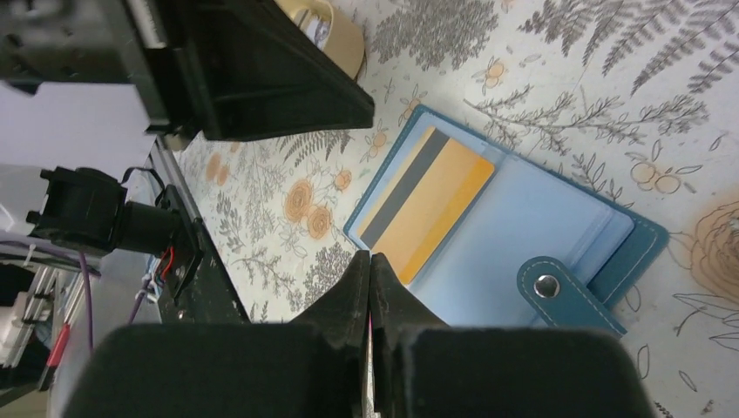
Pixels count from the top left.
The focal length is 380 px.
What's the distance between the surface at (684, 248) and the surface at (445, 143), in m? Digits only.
0.124
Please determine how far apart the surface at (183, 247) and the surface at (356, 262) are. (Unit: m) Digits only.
0.402
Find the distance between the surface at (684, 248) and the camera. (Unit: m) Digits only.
0.146
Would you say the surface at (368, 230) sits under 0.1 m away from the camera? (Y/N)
N
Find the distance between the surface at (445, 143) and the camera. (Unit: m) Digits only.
0.224
